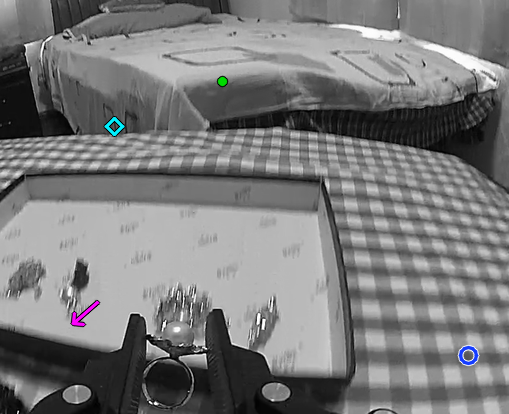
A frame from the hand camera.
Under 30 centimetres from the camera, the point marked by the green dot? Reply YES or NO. NO
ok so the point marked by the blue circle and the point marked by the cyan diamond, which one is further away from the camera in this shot point marked by the cyan diamond
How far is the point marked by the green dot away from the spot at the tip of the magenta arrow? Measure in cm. 50
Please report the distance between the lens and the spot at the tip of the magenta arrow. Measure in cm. 22
